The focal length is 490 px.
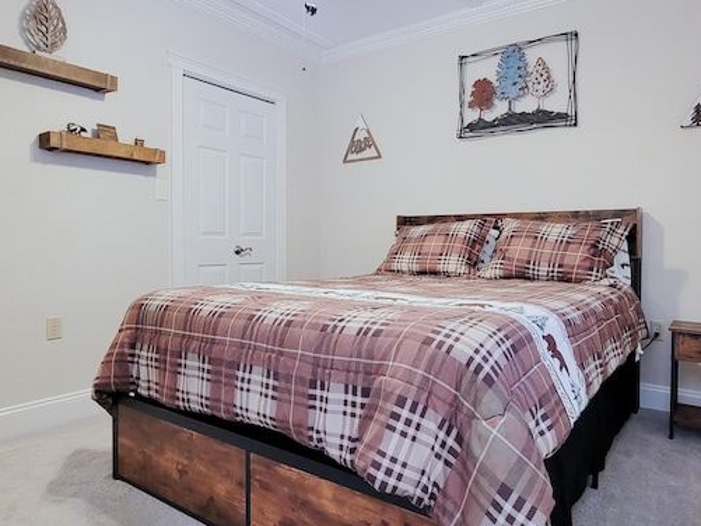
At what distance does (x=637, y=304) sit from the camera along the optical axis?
2.48 metres

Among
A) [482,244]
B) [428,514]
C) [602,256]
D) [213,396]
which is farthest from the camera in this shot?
[482,244]

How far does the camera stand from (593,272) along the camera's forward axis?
2417mm

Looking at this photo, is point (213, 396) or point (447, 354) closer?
point (447, 354)

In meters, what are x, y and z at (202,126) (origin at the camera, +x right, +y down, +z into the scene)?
(-0.98, -0.91, 3.29)

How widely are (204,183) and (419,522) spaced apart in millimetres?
2677

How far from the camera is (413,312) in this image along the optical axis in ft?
4.48

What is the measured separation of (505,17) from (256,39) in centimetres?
178

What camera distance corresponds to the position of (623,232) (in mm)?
2552

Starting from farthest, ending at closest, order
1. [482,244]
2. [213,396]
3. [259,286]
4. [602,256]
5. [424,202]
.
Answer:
[424,202] > [482,244] > [602,256] > [259,286] > [213,396]

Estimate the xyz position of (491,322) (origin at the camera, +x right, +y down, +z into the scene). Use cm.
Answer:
(36, 15, 124)

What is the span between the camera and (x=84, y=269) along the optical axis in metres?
2.72

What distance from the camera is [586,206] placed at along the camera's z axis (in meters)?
2.90

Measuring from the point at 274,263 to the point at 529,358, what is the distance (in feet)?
9.27

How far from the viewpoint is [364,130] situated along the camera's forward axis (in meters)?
3.90

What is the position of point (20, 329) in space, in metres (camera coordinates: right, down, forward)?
(-1.59, 0.32, 2.49)

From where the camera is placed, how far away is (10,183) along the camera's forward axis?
240cm

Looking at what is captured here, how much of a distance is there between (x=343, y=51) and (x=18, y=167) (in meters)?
2.53

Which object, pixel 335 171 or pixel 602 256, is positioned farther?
pixel 335 171

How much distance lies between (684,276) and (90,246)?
3224mm

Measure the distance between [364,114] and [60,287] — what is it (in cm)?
244

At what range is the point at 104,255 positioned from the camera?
2798mm

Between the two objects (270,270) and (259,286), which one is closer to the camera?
(259,286)
